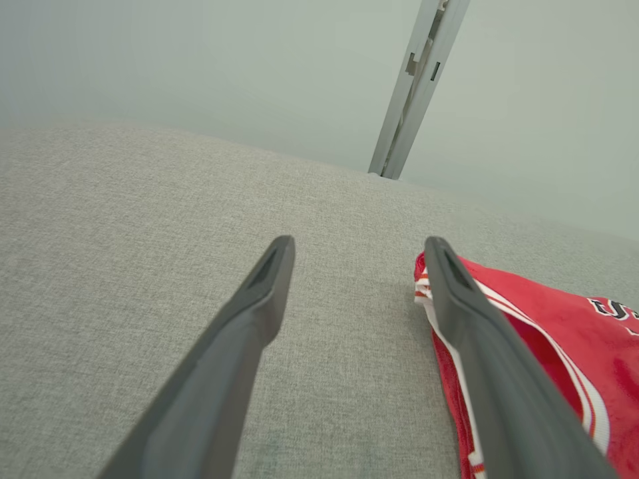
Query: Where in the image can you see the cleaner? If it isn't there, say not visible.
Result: not visible
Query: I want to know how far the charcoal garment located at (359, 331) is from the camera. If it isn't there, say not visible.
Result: not visible
Query: Quick one: depth of the garment located at (595, 359)? If it isn't there, say not visible.
Result: 7.1 inches.
Query: I'd like to know the distance between the spot at pixel (184, 250) and the spot at pixel (260, 245).
Result: Looks like 2.2 inches.
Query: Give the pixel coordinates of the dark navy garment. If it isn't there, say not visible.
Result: not visible
